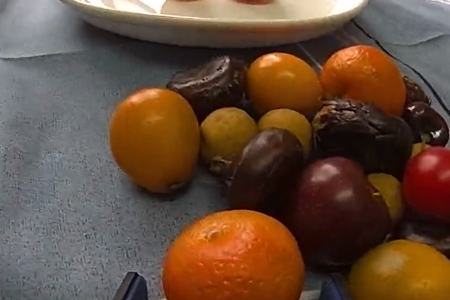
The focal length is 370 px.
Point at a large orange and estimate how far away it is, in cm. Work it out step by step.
Pixel: (234, 274)
Edge pixels: (166, 299), (299, 250)
Apparent span = √((299 - 166)² + (299 - 250)²) = 142 px
Actual span ≈ 4.1 cm
Distance = focal length × actual span / apparent span = 370 × 4.1 / 142 = 10.7 cm
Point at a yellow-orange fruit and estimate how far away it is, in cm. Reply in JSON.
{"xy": [407, 289], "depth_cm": 9.7}
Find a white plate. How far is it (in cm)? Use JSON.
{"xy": [322, 19], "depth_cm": 20.1}
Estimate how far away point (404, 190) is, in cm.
13.3
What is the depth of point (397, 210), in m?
0.134
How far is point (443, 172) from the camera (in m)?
0.123
